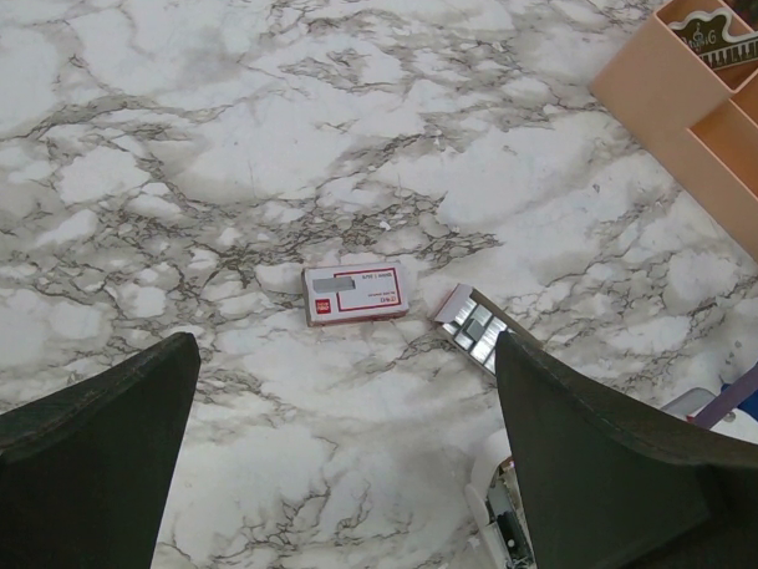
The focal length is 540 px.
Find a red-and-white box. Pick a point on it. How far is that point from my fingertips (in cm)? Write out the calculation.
Where the fingertips would meet: pixel (344, 345), depth ~ 14.9 cm
Red-and-white box: pixel (352, 294), depth ~ 36.2 cm
Ahead = object depth - fingertip depth = 36.2 - 14.9 = 21.3 cm
Right of the fingertips ~ -0.5 cm
Down from the fingertips ~ -0.7 cm
Total distance = sqrt(ahead**2 + right**2 + down**2) = sqrt(21.3**2 + (-0.5)**2 + (-0.7)**2) = 21.3 cm
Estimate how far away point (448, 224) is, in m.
0.409
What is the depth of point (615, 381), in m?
0.396
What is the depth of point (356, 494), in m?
0.340
